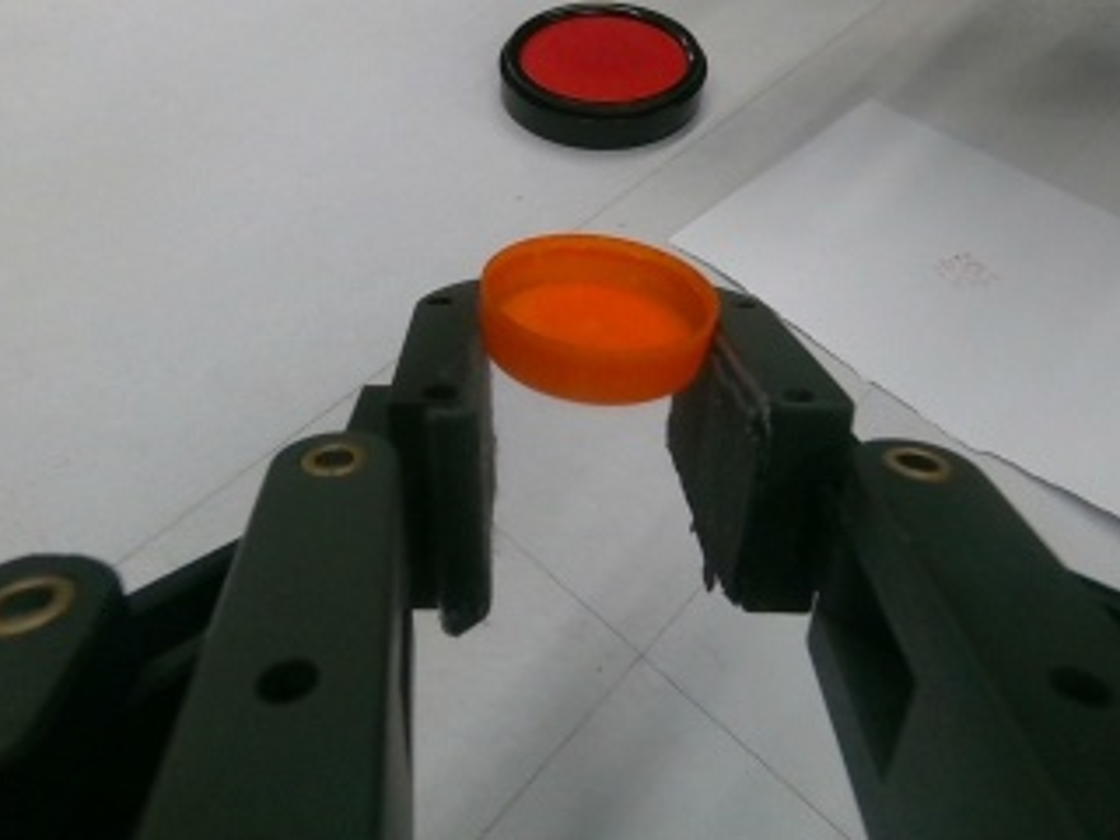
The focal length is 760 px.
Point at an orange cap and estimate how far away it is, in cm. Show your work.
Pixel: (596, 306)
Edges: (479, 296), (709, 342)
Size in pixels = sqrt((709 - 479)^2 + (342 - 296)^2) = 235 px
Real size: about 3.2 cm
Distance from the camera = focal length * real size / size in pixels = 760 * 3.2 / 235 = 10.3 cm
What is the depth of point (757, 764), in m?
0.14
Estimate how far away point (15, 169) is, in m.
0.24
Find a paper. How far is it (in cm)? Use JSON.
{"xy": [1058, 334], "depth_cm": 19.8}
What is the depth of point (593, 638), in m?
0.15
